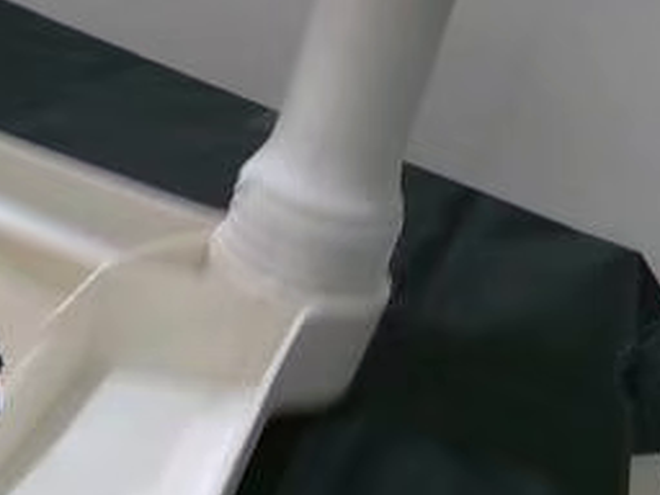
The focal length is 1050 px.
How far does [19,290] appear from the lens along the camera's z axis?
300mm

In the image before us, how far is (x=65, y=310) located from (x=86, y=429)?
33 mm

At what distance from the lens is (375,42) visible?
1.038ft

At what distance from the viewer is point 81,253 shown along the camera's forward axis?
0.308 m

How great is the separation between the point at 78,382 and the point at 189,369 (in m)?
0.039

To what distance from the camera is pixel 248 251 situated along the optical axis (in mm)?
336

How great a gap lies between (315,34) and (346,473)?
0.135 meters

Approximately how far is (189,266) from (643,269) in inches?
12.69

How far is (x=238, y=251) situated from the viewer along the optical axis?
1.104 feet

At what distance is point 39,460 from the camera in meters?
0.268

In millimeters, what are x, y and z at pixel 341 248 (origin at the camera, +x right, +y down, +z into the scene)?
(3, 1, 338)

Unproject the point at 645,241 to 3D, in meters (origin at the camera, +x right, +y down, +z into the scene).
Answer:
(0.169, -0.003, 0.585)

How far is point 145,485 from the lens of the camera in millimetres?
275

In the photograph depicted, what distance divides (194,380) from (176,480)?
53 mm

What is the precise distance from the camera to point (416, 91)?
0.334m

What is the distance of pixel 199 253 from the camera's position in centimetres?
34.0

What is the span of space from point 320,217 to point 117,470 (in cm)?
10.4

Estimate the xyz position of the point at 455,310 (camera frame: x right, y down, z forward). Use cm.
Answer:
(5.2, 2.7, 45.5)
